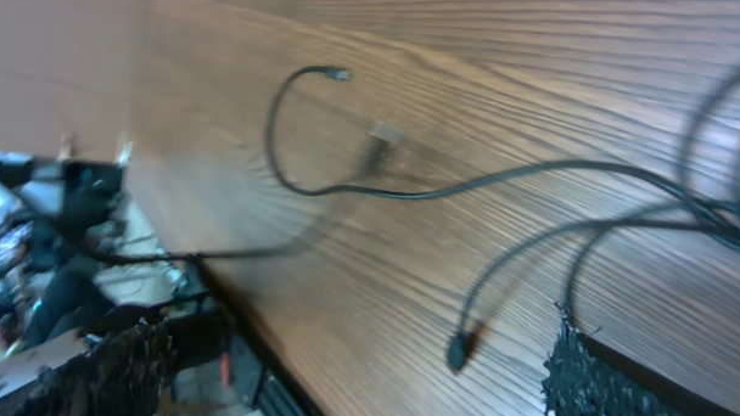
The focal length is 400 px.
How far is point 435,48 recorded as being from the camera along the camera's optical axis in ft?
1.041

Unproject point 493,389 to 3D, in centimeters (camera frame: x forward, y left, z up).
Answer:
(28.6, -8.9, -13.1)

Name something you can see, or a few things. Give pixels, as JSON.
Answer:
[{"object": "cable plug", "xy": [460, 349]}]

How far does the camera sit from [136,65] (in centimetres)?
79.8

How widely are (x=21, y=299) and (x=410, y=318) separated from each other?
8.493 ft

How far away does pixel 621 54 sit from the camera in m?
0.232

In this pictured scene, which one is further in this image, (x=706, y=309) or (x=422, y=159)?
(x=422, y=159)

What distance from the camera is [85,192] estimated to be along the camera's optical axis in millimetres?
3328

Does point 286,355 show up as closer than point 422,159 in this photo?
No

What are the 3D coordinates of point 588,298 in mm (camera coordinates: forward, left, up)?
(245, -134, -56)

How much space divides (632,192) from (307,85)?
322 millimetres

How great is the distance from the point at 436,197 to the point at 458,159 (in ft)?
0.114

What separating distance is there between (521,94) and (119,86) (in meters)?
0.829

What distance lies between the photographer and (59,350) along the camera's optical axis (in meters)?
0.373

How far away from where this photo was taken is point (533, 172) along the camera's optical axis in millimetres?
266

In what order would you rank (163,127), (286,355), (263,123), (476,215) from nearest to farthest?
(476,215), (286,355), (263,123), (163,127)

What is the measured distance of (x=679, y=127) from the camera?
21.4cm

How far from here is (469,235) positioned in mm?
298
